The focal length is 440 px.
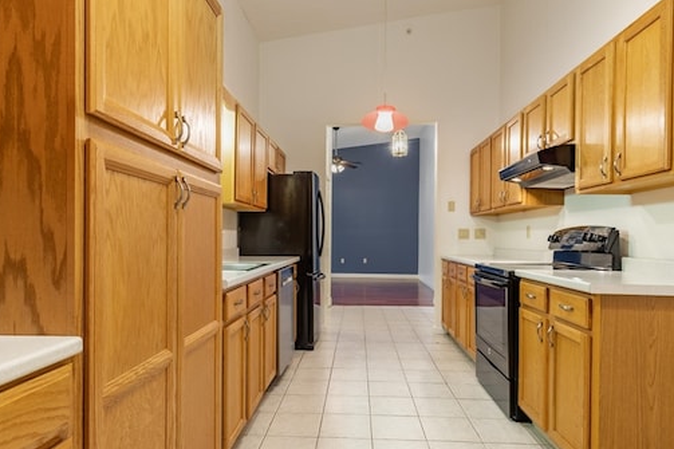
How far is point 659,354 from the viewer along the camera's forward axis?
1.73 m

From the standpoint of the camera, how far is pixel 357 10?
4.77 m

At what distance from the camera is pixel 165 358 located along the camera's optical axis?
1.24m

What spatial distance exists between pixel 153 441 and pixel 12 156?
0.82m

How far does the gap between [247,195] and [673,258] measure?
2.55 metres

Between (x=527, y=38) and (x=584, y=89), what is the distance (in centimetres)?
200

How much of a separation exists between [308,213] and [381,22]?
2.56 metres

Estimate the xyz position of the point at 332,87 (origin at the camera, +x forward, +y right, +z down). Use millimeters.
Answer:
(5211, -59, -1587)

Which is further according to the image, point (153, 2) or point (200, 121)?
point (200, 121)

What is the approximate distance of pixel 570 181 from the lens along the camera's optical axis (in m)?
3.21

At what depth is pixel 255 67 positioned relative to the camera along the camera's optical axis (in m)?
5.03

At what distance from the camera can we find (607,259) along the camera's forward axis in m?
2.60

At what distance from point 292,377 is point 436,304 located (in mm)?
2367

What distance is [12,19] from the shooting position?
85 cm

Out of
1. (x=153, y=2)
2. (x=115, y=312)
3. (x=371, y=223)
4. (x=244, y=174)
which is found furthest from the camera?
(x=371, y=223)

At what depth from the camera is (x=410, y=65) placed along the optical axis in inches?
203

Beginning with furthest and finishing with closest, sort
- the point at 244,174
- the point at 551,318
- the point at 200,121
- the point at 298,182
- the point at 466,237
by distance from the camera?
the point at 466,237, the point at 298,182, the point at 244,174, the point at 551,318, the point at 200,121

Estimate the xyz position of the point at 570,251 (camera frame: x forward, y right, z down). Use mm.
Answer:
(2921, 1492, 177)

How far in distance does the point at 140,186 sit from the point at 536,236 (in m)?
3.58

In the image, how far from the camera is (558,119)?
9.55 ft

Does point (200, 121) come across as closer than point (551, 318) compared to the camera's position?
Yes

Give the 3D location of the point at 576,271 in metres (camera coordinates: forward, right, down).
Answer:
(2.52, 1.33, 0.26)

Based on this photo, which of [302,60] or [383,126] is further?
[302,60]
